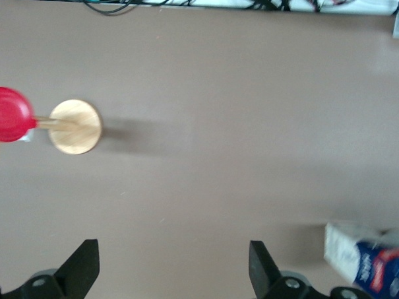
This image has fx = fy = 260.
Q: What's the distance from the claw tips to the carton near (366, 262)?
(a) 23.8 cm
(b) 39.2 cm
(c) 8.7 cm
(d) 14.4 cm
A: b
